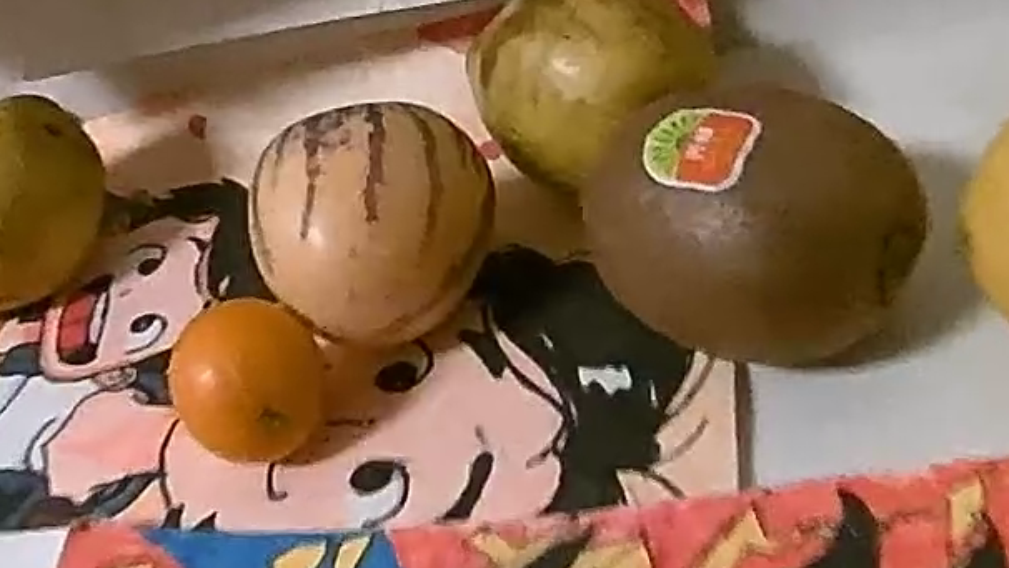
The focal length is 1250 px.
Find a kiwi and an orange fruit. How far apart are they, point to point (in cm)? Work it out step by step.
Kiwi: at (760, 224), depth ≈ 20.6 cm
Orange fruit: at (242, 373), depth ≈ 25.4 cm
Offset in the image plane ≈ 9.6 cm
Depth offset = 25.4 - 20.6 = 4.8 cm
Straight-line distance = √(offset in the image plane² + depth offset²) = √(9.6² + 4.8²) = 10.7 cm
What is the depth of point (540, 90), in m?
0.26
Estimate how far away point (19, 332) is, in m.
0.34
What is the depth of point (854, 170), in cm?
20.4
